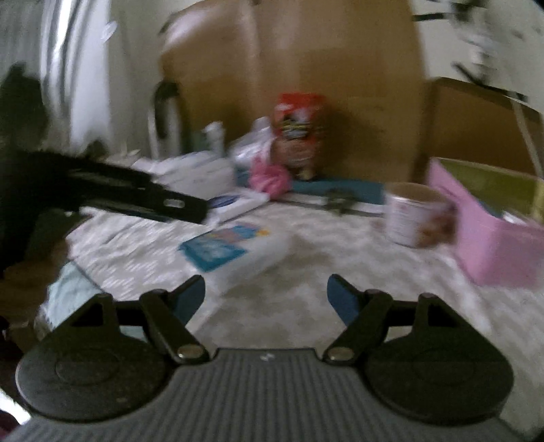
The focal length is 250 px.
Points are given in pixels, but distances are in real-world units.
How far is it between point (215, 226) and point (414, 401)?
317 mm

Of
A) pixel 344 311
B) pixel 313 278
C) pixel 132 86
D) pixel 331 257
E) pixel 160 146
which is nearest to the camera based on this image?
pixel 344 311

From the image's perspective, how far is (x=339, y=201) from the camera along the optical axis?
1.198 feet

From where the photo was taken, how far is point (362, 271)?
0.747ft

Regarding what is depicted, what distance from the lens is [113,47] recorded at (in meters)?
0.598

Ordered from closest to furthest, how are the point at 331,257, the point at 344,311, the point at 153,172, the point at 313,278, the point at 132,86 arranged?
1. the point at 344,311
2. the point at 313,278
3. the point at 331,257
4. the point at 153,172
5. the point at 132,86

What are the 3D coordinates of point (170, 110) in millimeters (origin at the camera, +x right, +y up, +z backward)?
(-252, 287, -596)

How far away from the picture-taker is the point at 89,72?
646 mm

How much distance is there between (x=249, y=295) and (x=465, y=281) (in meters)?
0.211

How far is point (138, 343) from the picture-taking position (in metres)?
0.055

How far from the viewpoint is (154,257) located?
27.1 cm

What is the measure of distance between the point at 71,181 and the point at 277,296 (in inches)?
6.90

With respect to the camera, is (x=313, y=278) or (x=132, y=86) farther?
(x=132, y=86)

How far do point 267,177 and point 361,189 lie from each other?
0.658 ft

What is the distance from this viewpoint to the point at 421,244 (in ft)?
0.813

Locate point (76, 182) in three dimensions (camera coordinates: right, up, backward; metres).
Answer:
(-0.094, 0.018, -0.100)

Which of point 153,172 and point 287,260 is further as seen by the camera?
point 153,172

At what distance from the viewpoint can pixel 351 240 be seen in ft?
0.928

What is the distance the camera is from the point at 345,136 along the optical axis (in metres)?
0.560

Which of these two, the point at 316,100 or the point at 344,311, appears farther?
the point at 316,100

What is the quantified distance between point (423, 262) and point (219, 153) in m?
0.532

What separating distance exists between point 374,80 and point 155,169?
0.495m

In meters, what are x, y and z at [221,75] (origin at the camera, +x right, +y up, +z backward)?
(-0.125, 0.406, -0.630)
